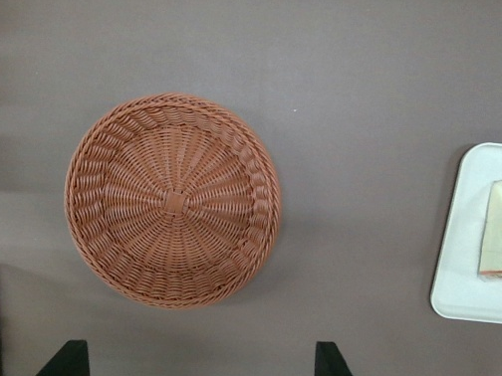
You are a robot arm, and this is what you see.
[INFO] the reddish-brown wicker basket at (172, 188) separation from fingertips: 16.3 in
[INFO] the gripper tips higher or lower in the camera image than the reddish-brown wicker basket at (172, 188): lower
